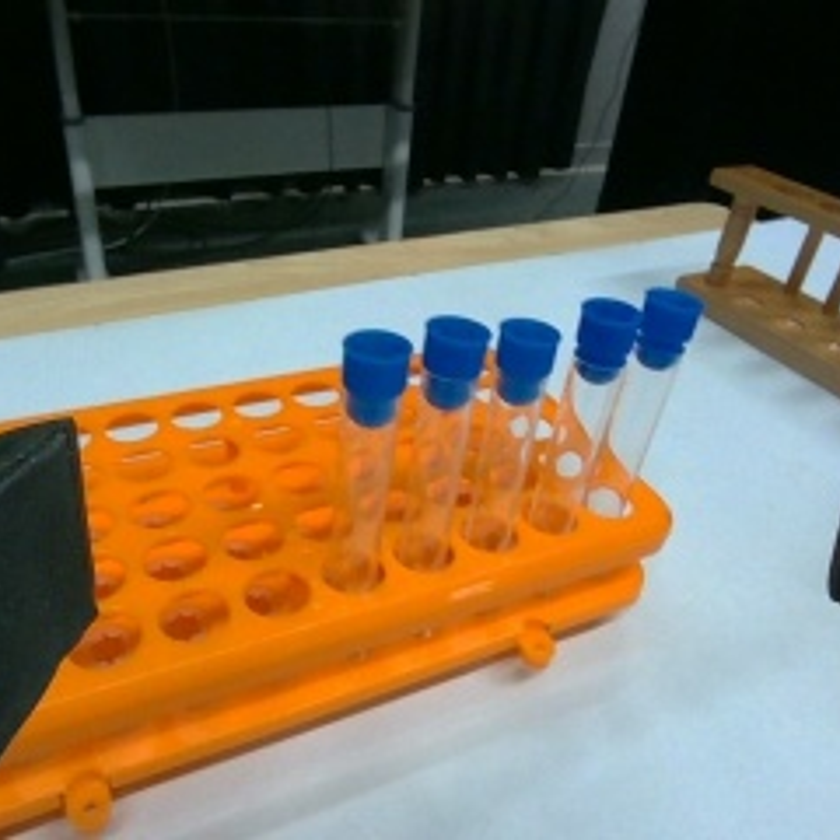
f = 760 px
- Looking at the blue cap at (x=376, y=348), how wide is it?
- Approx. 0.5 inches.
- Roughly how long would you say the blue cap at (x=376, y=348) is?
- Approx. 0.9 inches.
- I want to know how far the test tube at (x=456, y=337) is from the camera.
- Approx. 7.2 inches.
